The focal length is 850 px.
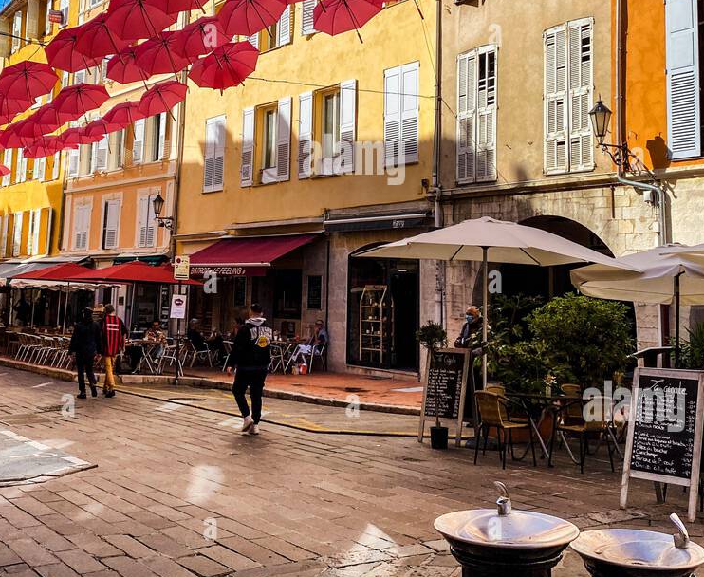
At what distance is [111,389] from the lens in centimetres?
1626

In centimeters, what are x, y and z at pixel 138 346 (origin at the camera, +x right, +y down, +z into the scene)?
(-503, 135, 2022)

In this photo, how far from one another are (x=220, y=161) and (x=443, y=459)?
1717 cm

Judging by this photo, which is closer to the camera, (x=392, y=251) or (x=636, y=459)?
(x=636, y=459)

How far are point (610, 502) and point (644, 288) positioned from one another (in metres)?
3.36

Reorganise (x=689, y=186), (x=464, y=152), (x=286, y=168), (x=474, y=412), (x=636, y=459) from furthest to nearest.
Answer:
(x=286, y=168)
(x=464, y=152)
(x=689, y=186)
(x=474, y=412)
(x=636, y=459)

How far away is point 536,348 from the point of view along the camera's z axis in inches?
379

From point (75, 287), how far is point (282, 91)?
810 cm

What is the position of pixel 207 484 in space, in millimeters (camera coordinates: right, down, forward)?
(-1307, 1753, 7858)

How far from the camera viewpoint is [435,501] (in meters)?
7.23

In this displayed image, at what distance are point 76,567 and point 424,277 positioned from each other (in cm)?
1293

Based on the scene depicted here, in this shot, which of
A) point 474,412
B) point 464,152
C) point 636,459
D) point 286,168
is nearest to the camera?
point 636,459

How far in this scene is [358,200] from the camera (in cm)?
1955

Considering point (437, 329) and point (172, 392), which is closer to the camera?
point (437, 329)

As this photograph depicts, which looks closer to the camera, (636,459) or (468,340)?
(636,459)

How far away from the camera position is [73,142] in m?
14.6

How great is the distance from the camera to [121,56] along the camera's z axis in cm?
989

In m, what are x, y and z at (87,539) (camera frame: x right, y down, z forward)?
(-1.78, 1.68, 5.90)

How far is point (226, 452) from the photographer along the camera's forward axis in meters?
9.77

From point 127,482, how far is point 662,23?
1071cm

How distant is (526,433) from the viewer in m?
10.1

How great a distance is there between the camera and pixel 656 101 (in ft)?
43.9

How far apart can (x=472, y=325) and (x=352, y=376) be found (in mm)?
8174
